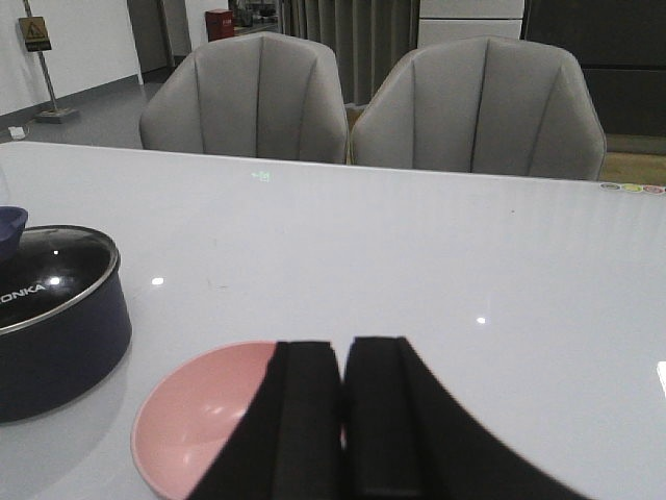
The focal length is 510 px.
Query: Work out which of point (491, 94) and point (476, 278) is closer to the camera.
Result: point (476, 278)
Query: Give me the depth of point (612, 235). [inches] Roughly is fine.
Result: about 25 in
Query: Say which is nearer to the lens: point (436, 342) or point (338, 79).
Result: point (436, 342)
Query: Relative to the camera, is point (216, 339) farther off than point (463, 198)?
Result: nope
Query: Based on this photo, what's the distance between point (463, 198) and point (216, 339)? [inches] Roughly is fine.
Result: about 17 in
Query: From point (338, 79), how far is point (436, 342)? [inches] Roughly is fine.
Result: about 31 in
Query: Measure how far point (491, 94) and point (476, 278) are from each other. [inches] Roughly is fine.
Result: about 25 in
